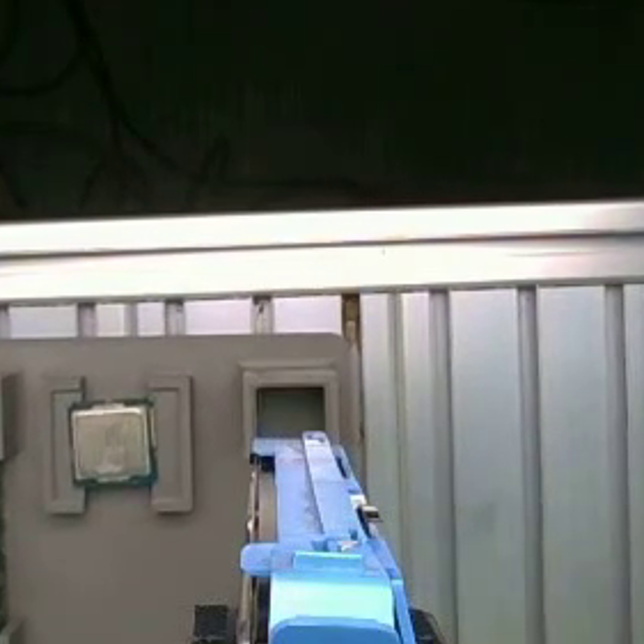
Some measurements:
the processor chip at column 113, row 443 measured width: 3.5 cm.
